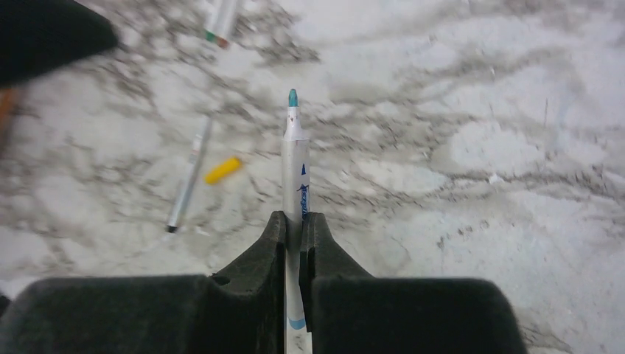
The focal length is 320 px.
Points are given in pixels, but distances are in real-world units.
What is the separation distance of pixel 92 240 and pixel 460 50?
1.432 ft

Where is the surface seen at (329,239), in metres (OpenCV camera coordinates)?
(0.005, 0.020, 0.107)

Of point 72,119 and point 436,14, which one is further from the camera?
point 72,119

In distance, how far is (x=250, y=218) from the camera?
311mm

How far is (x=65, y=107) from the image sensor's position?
0.415 metres

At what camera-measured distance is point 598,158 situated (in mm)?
233

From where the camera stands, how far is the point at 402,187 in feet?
0.893

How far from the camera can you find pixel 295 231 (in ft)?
0.414

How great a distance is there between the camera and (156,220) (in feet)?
1.130

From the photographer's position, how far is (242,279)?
73mm

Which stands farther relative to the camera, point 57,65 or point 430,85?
point 430,85

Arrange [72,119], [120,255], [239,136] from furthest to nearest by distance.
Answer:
[72,119] → [120,255] → [239,136]

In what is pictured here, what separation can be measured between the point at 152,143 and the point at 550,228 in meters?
0.390

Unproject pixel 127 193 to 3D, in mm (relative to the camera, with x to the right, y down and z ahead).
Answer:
(-215, 16, 363)

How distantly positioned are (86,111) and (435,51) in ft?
1.366

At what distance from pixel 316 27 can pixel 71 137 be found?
339 mm

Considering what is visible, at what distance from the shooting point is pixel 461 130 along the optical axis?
0.868 ft

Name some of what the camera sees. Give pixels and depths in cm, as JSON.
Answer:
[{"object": "white pen", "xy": [295, 158], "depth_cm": 13.5}]
